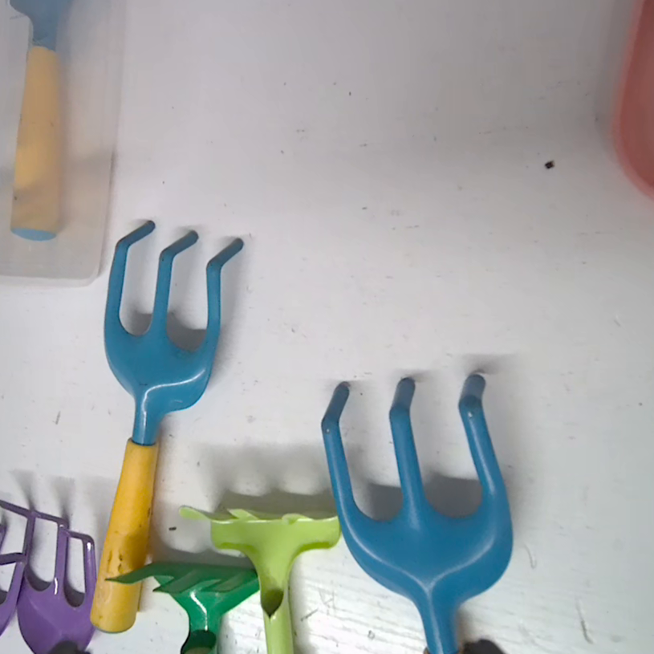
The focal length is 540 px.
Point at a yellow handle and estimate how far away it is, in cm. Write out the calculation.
Location: (124, 553)
Edge pixels: (110, 632), (145, 445)
Size in pixels = √((145 - 110)² + (632 - 445)²) = 190 px
Actual size ≈ 9.9 cm
Depth = focal length · actual size / size in pixels = 540 · 9.9 / 190 = 28.1 cm
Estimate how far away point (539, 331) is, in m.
0.225
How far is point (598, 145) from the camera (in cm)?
21.5
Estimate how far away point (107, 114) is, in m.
0.313
